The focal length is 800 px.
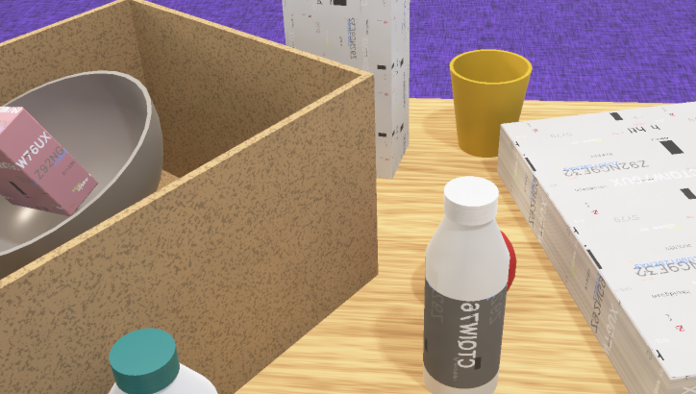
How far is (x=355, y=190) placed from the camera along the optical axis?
55.3 centimetres

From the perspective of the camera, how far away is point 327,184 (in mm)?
524

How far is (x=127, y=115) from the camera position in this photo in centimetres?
57.4

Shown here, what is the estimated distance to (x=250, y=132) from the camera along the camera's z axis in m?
0.63

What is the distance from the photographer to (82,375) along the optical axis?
412 mm

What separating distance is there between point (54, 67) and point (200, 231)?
264 mm

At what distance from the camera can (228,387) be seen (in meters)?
0.52

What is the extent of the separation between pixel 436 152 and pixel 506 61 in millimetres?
107

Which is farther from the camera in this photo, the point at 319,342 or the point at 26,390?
the point at 319,342

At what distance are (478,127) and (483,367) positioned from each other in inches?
11.63

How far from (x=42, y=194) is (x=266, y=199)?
152mm

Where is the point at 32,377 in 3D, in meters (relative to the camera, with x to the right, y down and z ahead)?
(-0.154, 0.088, 0.387)

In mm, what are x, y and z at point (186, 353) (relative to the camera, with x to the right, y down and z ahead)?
(-96, 92, 471)

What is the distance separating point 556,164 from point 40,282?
0.42 meters

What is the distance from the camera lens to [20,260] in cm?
46.0

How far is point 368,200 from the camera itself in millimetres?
570

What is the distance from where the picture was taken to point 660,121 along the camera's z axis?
2.281ft

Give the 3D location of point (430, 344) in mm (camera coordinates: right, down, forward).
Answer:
(51, 92, 496)

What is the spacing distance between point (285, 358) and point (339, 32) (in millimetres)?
275
